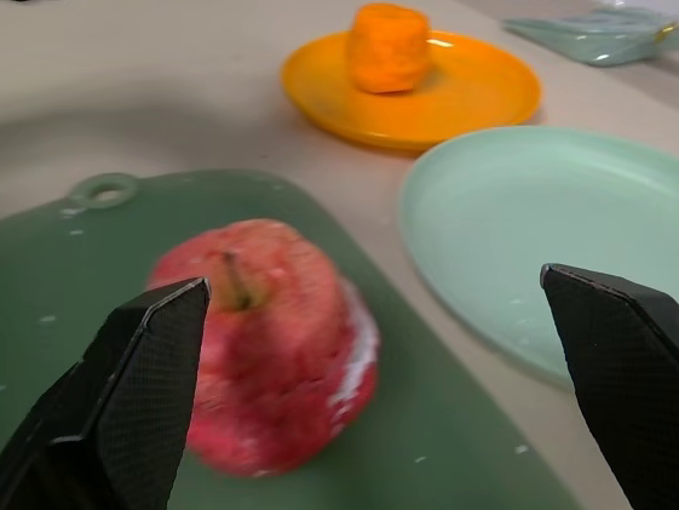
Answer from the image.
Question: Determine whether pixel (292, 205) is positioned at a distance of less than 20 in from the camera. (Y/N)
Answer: Y

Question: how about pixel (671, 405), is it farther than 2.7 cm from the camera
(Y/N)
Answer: Y

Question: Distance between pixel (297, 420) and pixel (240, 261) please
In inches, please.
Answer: Estimated: 2 in.

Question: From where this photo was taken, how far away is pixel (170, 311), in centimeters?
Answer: Pixel (170, 311) sits about 8 cm away.

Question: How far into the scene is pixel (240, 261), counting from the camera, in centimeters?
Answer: I'd say 14 cm.

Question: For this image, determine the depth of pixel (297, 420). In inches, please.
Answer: That's 5 in.

